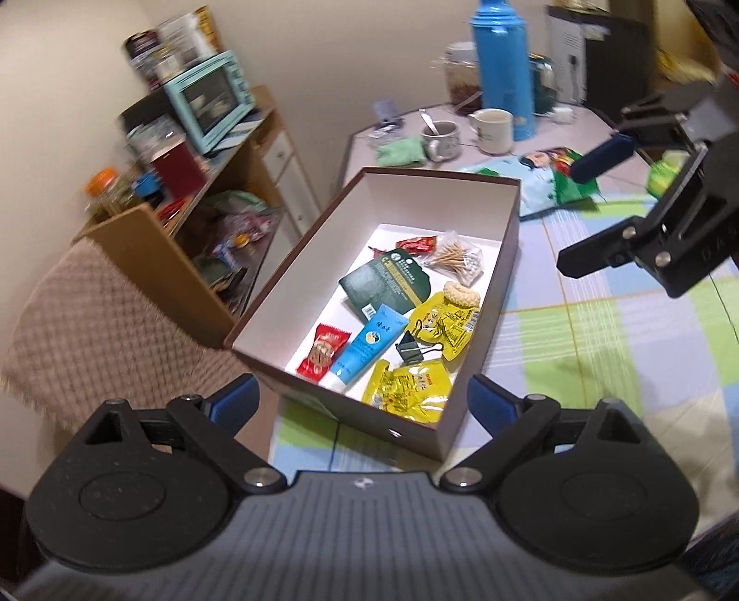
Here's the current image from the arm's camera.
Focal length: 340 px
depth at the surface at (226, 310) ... 937 millimetres
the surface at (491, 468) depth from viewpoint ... 61 millimetres
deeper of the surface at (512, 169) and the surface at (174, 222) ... The surface at (174, 222)
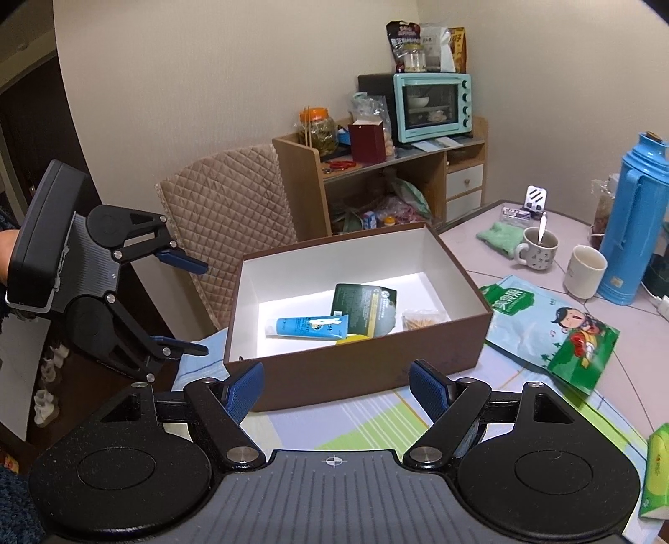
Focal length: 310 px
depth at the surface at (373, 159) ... 1037 millimetres
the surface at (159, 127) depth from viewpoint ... 937 millimetres
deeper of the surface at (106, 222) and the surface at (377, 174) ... The surface at (377, 174)
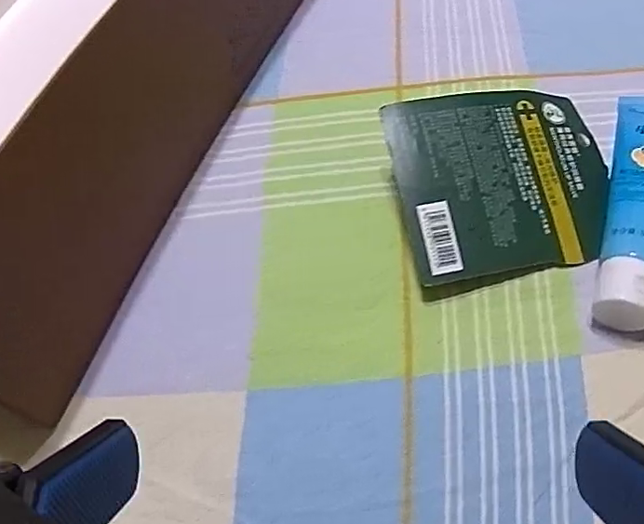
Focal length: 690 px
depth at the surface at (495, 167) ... 317 millimetres
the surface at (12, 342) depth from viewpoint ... 262 millimetres
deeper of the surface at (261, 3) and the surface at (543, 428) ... The surface at (261, 3)
